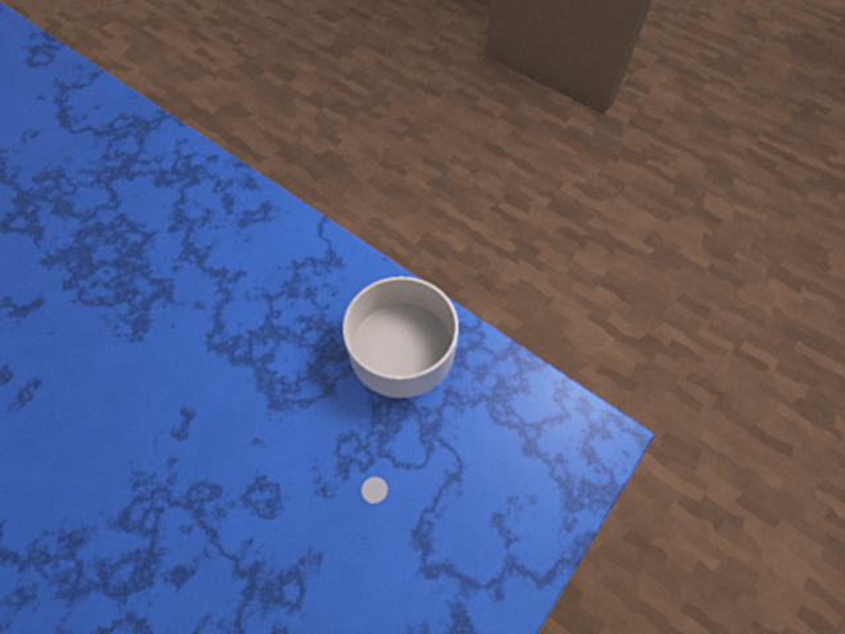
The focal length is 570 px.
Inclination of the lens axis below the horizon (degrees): 61°
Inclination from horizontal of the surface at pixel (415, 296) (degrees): 89°
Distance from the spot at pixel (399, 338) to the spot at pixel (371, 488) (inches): 5.5 inches
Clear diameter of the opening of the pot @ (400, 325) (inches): 3.8 inches
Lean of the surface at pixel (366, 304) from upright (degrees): 1°
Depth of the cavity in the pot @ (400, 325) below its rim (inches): 1.7 inches
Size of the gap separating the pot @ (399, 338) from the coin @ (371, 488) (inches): 2.9 inches
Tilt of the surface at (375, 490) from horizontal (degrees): 0°
